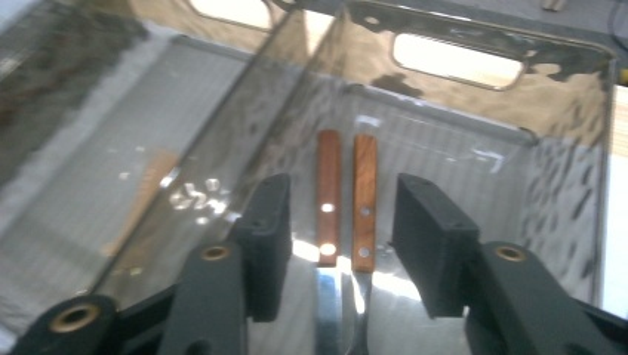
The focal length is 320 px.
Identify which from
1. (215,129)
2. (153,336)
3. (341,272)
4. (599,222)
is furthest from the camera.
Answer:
(341,272)

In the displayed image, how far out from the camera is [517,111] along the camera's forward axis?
227 millimetres

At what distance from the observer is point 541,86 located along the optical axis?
0.665 ft

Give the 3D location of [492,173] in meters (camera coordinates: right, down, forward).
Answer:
(0.128, -0.004, 0.227)

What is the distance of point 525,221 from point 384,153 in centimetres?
10.1

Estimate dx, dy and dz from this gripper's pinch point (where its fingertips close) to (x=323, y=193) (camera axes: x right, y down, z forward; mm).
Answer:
(-2, 1, 101)

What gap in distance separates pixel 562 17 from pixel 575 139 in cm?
145.1

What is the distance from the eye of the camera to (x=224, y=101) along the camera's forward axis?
0.580ft

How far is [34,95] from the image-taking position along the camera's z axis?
22.5 cm

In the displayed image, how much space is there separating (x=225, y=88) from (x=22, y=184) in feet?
0.551

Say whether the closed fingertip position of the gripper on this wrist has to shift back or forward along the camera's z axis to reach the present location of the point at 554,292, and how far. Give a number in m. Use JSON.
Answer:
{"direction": "back", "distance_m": 0.055}

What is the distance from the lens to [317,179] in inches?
8.66

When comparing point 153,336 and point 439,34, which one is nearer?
point 153,336

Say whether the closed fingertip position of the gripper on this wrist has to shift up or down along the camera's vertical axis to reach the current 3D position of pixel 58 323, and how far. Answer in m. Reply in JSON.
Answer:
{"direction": "down", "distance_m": 0.016}

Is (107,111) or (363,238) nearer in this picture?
(363,238)

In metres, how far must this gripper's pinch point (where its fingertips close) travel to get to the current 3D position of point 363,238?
0.099

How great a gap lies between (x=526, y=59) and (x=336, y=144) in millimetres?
127

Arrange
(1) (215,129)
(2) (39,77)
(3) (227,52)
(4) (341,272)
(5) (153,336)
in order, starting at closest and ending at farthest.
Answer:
(5) (153,336) → (1) (215,129) → (4) (341,272) → (2) (39,77) → (3) (227,52)

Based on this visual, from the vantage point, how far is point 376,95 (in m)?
0.265

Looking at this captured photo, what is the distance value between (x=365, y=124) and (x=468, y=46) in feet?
0.286

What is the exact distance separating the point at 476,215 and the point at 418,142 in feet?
0.216

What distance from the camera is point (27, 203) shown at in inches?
9.45

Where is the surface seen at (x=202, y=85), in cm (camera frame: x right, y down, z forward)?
(-9.9, -8.4, 28.6)

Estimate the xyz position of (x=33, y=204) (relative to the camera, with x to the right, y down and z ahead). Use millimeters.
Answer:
(-210, 20, 240)

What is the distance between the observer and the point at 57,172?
252 mm

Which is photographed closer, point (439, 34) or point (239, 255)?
point (239, 255)

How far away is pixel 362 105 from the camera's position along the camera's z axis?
26.2 centimetres
